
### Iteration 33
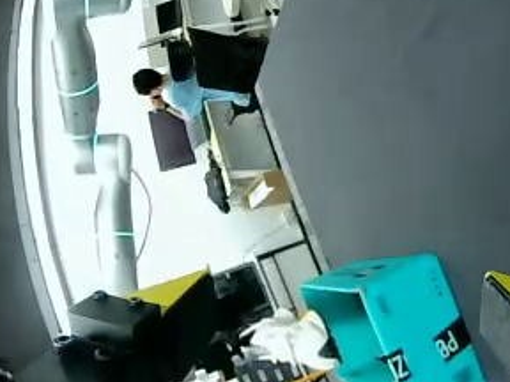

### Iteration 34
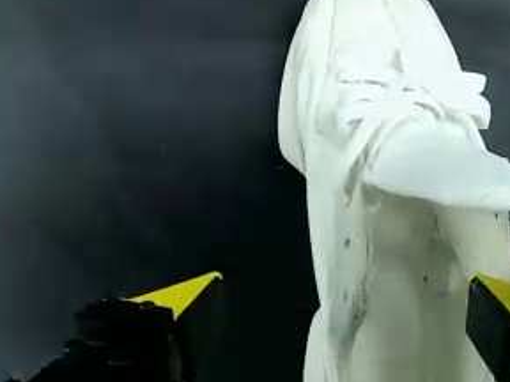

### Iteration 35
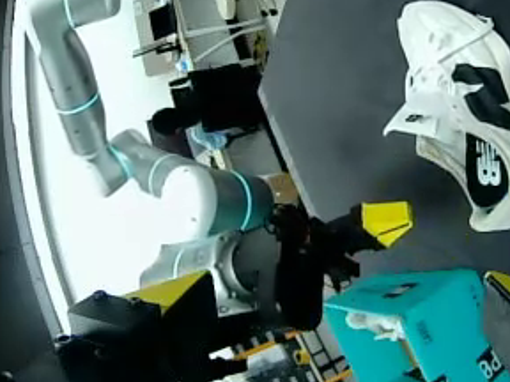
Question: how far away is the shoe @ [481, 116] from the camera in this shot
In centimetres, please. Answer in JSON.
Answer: {"answer_cm": 31}

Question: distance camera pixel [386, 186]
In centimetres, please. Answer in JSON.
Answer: {"answer_cm": 67}

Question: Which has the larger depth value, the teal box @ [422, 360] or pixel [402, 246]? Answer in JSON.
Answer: {"answer": "pixel [402, 246]"}

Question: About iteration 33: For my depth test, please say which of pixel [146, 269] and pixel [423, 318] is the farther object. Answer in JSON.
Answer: {"answer": "pixel [146, 269]"}

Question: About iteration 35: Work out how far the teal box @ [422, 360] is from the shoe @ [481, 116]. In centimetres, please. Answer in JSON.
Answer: {"answer_cm": 35}

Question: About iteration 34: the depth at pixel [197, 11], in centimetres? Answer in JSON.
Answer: {"answer_cm": 23}

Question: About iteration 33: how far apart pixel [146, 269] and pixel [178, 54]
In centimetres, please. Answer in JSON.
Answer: {"answer_cm": 199}

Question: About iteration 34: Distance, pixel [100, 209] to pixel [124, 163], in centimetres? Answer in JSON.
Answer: {"answer_cm": 4}

